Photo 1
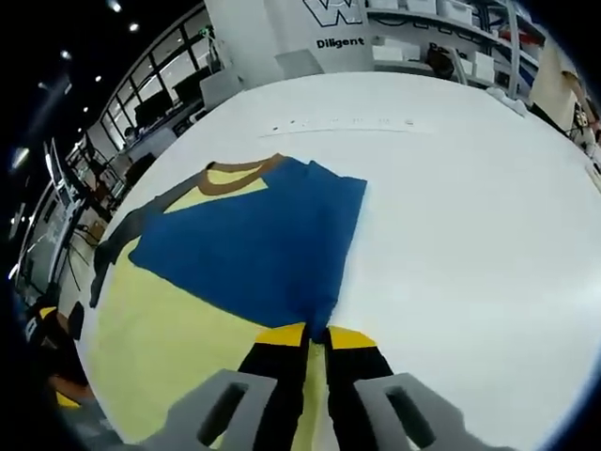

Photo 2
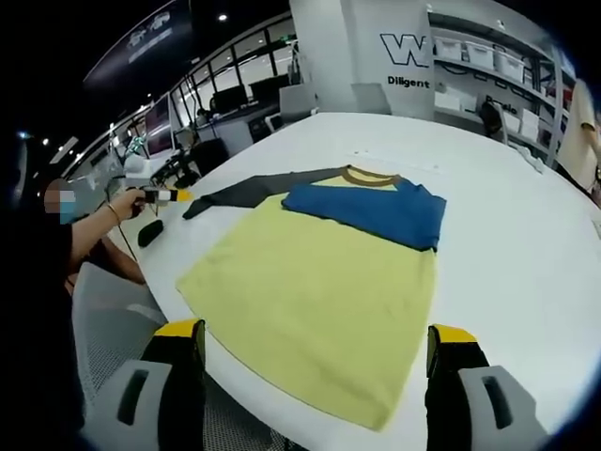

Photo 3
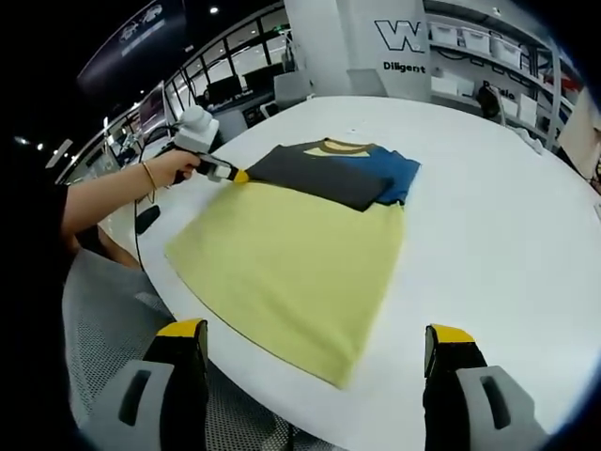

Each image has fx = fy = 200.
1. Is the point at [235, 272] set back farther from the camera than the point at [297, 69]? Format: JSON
{"estimate": false}
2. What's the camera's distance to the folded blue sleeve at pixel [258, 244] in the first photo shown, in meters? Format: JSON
{"estimate_m": 0.163}
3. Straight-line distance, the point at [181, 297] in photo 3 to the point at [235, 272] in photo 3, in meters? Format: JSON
{"estimate_m": 0.101}
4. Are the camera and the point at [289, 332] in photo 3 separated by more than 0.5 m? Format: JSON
{"estimate": false}
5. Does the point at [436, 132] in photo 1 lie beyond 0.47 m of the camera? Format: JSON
{"estimate": false}
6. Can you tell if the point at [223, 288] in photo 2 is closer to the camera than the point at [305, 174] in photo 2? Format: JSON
{"estimate": true}
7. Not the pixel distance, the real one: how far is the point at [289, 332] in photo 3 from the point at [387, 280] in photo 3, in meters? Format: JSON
{"estimate_m": 0.117}
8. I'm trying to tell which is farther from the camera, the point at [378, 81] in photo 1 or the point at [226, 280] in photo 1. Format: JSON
{"estimate": "point at [378, 81] in photo 1"}
